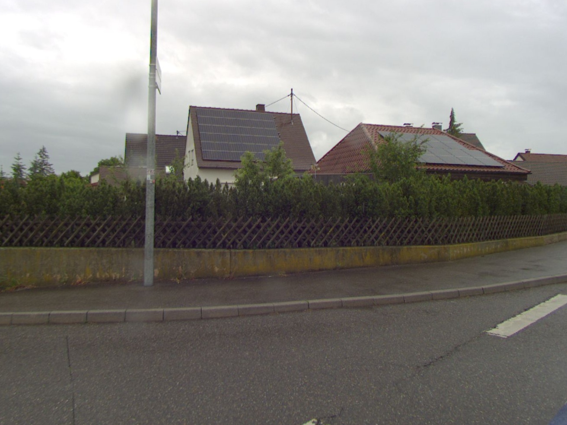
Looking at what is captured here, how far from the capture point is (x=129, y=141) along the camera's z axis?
164 feet

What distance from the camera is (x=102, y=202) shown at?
25.6 ft

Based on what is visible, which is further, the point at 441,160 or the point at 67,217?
the point at 441,160

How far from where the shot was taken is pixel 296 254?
8.30m

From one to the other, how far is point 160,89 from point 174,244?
279 cm

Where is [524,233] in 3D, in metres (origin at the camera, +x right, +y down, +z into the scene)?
(6.53, 0.53, 12.58)

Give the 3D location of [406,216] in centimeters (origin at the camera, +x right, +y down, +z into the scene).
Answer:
(256, 6, 939)

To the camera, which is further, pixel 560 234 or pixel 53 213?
pixel 560 234

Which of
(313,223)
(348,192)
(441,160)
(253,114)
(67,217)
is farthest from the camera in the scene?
(253,114)

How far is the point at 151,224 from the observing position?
708 centimetres

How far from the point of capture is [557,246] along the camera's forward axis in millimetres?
12271

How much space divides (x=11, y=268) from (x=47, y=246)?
701 mm

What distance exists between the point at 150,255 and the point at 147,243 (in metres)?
0.20

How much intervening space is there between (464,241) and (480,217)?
757mm

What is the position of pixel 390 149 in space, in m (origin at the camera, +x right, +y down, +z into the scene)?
(3.48, -2.02, 14.48)

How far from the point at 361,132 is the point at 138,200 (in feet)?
52.5

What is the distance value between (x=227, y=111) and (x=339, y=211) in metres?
26.1

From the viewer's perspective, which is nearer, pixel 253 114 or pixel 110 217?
pixel 110 217

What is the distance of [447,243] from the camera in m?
9.81

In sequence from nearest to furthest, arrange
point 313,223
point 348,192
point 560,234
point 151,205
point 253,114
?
point 151,205 → point 313,223 → point 348,192 → point 560,234 → point 253,114

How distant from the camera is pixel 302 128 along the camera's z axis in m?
35.1

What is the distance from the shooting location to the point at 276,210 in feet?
27.8

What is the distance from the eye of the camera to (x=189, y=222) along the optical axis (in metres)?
7.74
